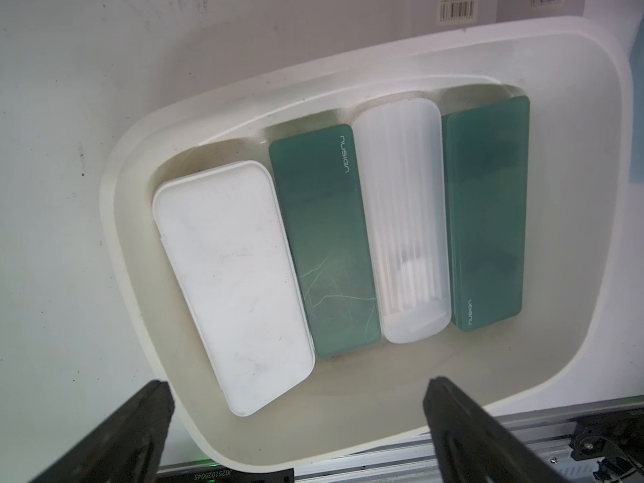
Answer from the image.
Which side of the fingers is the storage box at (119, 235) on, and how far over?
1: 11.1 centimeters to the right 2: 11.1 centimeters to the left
2
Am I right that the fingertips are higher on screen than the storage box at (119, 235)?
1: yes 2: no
2
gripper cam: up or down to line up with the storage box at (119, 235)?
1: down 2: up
2
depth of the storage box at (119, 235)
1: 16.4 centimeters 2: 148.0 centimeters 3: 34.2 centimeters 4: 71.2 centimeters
1
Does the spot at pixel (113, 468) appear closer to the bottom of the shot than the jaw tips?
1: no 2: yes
2
